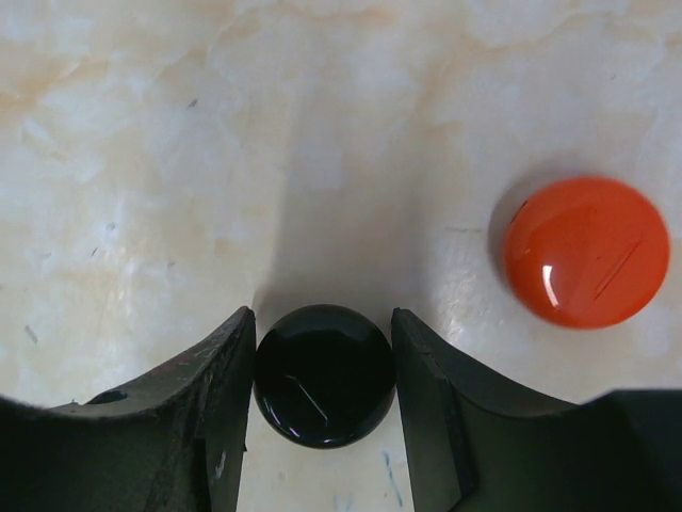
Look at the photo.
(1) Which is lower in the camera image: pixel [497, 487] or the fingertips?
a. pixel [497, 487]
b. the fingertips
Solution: a
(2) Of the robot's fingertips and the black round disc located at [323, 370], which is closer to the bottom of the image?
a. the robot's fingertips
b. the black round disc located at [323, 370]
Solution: b
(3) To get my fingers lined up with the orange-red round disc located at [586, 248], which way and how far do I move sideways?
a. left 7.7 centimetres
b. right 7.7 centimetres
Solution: b
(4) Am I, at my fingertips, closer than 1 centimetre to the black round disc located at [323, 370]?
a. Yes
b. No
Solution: b
